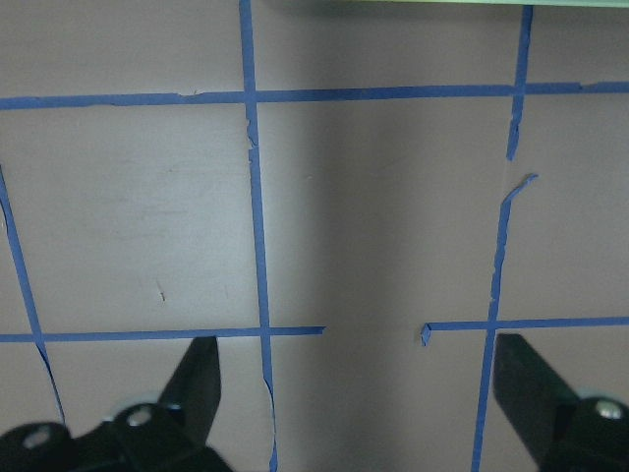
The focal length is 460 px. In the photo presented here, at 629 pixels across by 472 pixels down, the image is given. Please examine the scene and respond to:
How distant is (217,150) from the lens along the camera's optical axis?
0.419 metres

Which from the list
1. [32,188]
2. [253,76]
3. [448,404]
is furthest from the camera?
[448,404]

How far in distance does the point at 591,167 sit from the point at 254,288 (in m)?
0.344

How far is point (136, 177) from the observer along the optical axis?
0.424 metres

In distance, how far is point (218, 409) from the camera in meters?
0.513

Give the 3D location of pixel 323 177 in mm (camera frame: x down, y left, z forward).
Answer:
(-53, -1, 429)

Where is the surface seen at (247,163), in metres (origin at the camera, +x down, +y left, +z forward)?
(-0.065, 0.069, 0.423)

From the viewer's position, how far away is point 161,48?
390mm

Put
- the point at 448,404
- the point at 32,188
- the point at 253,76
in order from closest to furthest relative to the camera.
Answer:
the point at 253,76 → the point at 32,188 → the point at 448,404

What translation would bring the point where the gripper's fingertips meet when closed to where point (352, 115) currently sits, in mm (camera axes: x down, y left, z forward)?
(-145, -15, 253)

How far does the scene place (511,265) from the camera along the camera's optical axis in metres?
0.461

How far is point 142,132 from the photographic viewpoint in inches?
16.21

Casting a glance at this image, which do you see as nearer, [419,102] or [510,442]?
[419,102]

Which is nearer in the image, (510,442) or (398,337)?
(398,337)

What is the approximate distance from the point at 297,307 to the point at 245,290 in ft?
0.183

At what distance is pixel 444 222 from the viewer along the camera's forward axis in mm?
446

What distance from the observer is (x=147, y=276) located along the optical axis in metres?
0.458

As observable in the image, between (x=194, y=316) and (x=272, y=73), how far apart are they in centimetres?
25.2

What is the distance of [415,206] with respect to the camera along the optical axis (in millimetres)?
440

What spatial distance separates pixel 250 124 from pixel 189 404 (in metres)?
0.332

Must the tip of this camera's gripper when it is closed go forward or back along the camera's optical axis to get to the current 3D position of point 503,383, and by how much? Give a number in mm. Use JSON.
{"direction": "back", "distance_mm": 21}

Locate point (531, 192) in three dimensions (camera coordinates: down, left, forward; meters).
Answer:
(-0.040, -0.198, 0.437)

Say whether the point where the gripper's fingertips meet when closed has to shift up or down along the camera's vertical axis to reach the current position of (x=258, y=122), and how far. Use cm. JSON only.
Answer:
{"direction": "up", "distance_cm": 13.9}

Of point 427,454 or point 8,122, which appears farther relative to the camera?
point 427,454

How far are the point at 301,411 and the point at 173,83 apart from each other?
365 mm

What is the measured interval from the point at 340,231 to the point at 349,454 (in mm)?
275

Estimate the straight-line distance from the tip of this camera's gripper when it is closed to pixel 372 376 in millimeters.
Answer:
364
